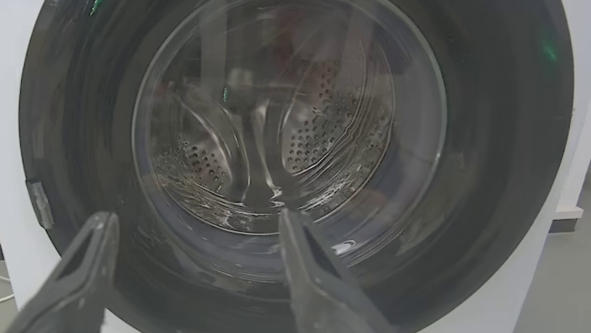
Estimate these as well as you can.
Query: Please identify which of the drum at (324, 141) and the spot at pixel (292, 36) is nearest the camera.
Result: the spot at pixel (292, 36)
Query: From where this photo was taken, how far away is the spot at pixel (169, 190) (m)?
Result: I'd say 0.441 metres.
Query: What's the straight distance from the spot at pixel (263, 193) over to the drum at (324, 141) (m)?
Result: Just about 0.091 metres.
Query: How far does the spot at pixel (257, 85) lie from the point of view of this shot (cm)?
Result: 43.2 centimetres from the camera.
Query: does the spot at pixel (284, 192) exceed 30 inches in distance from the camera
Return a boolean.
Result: false
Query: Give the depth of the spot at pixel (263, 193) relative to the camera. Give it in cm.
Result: It's roughly 48.8 centimetres from the lens.
